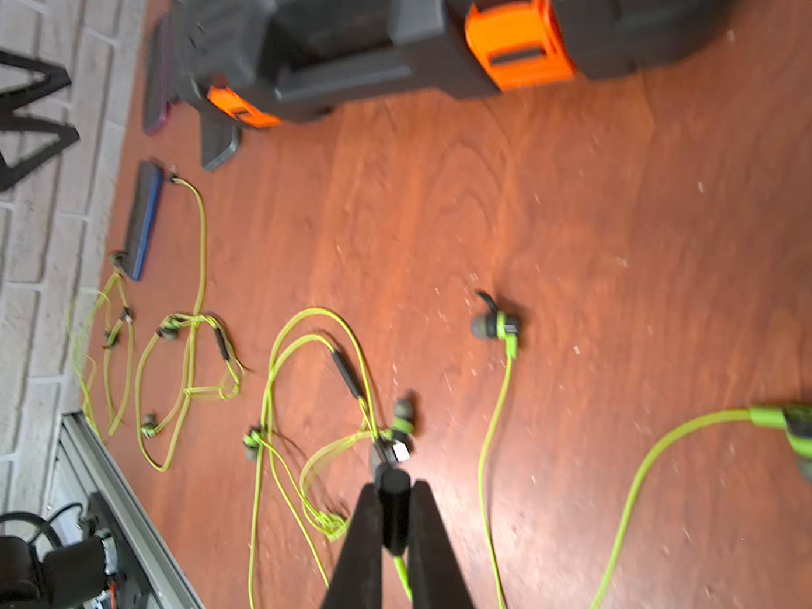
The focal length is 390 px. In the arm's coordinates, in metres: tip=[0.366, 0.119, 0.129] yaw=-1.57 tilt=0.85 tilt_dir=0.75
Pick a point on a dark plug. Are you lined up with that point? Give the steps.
Dark plug: at (394, 508)
Spot straight below the gripper: (552, 422)
Offset right in the picture ≈ 0.007 m, after correcting for the viewing angle (in raw pixels, the point is left of the landing spot)
Offset up in the picture ≈ 0.005 m, after correcting for the viewing angle (in raw pixels, the point is below the landing spot)
Picture right, in the arm's axes = (cos(yaw), sin(yaw)) = (cos(-1.57), sin(-1.57)) = (0.001, -1.000)
Picture up, in the arm's axes = (-sin(yaw), cos(yaw)) = (1.000, 0.001)
Move = offset right × picture right + offset up × picture up = 0.007 × (0.001, -1.000) + 0.005 × (1.000, 0.001) = (0.005, -0.007) m
New position = tip + move = (0.366, 0.119) + (0.005, -0.007) = (0.371, 0.112) m
Length of the move = √(0.005² + (-0.007)²) = 0.009 m
Lined up (within 0.02 m)? 0.009 < 0.02, so yes
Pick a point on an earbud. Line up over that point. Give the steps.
Earbud: at (494, 324)
Spot straight below the gripper: (552, 422)
Offset right in the picture ≈ -0.023 m
Offset up in the picture ≈ 0.043 m
Picture right, in the arm's axes = (cos(yaw), sin(yaw)) = (cos(-1.57), sin(-1.57)) = (0.001, -1.000)
Picture up, in the arm's axes = (-sin(yaw), cos(yaw)) = (1.000, 0.001)
Move = offset right × picture right + offset up × picture up = -0.023 × (0.001, -1.000) + 0.043 × (1.000, 0.001) = (0.043, 0.023) m
New position = tip + move = (0.366, 0.119) + (0.043, 0.023) = (0.409, 0.142) m
Length of the move = √(0.043² + 0.023²) = 0.049 m
Lined up to begin with (within 0.02 m)? 0.049 ≥ 0.02, so no
